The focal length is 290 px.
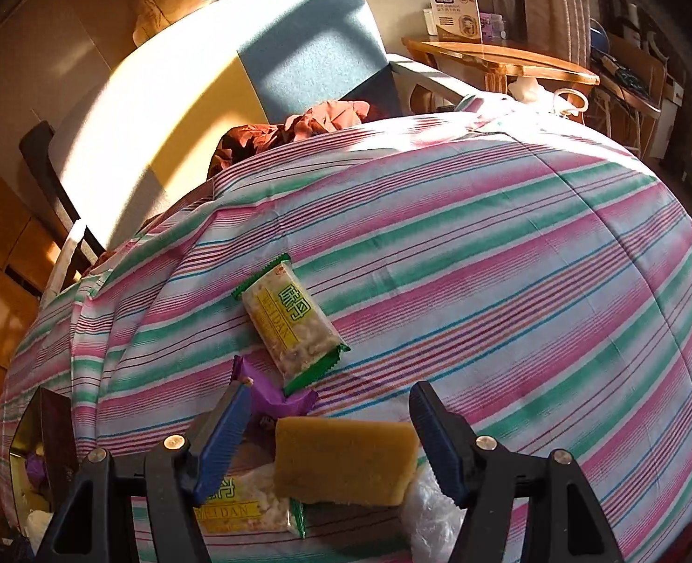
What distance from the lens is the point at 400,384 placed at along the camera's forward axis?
0.596 ft

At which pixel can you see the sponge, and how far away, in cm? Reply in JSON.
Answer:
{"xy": [345, 462], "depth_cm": 11.3}

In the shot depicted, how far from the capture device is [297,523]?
127 millimetres

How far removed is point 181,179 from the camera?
0.725 m

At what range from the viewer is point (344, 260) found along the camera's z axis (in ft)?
0.823

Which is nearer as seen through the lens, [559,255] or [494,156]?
[559,255]

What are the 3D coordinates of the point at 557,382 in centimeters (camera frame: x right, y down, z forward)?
(15.1, 6.6, 15.2)

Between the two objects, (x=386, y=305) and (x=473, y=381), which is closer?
(x=473, y=381)

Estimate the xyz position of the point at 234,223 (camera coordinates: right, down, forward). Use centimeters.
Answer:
(-12.5, -6.7, 30.3)

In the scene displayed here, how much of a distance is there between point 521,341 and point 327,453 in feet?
0.504

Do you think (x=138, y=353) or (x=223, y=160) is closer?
(x=138, y=353)

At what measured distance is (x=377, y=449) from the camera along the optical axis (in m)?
0.113

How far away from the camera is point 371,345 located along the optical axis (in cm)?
20.3

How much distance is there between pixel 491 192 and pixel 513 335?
6.19 inches

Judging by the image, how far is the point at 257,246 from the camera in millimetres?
283

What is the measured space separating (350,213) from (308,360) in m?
0.155

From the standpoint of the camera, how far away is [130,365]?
8.89 inches

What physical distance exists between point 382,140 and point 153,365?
38.2cm
